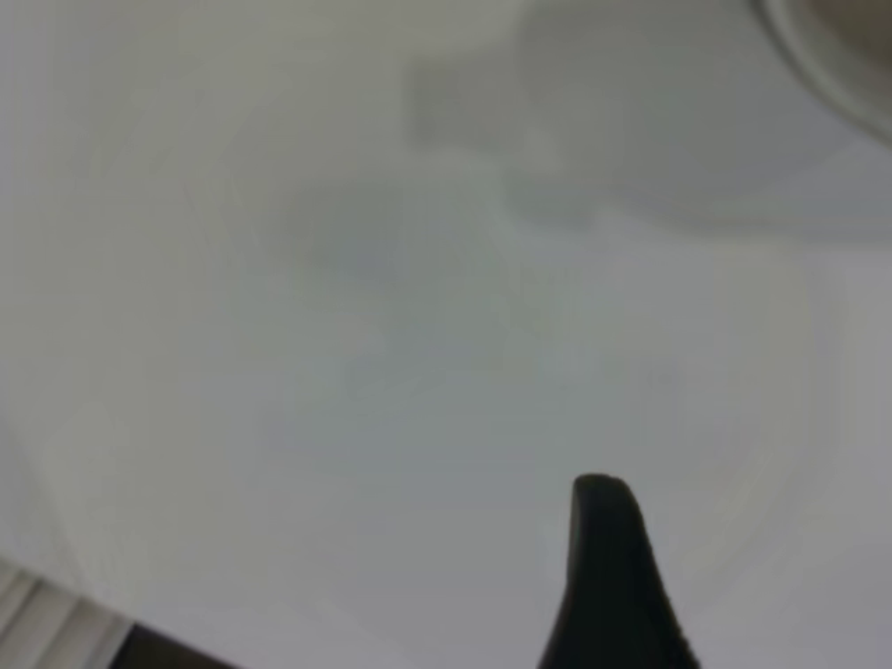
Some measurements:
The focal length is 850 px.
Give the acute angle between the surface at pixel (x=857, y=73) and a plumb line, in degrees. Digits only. 71
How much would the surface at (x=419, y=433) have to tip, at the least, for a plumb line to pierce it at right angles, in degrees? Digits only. 0
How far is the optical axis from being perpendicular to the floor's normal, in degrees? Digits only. 51
